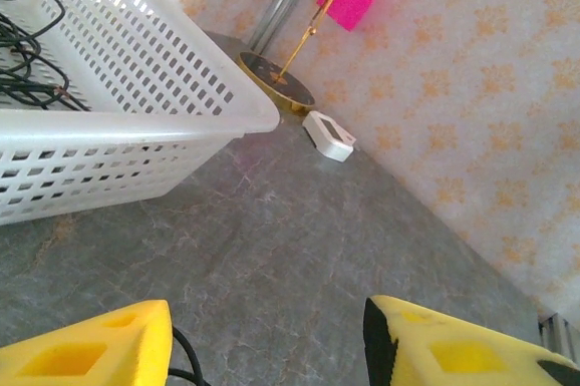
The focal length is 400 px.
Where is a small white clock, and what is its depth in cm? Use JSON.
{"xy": [333, 141], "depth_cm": 56.3}
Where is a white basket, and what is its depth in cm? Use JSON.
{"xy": [168, 97], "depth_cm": 31.8}
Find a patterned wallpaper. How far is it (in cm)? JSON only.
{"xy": [460, 82], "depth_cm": 66.0}
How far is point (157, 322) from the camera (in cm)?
8.0
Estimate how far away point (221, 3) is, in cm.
70.8
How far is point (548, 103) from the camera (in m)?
0.599
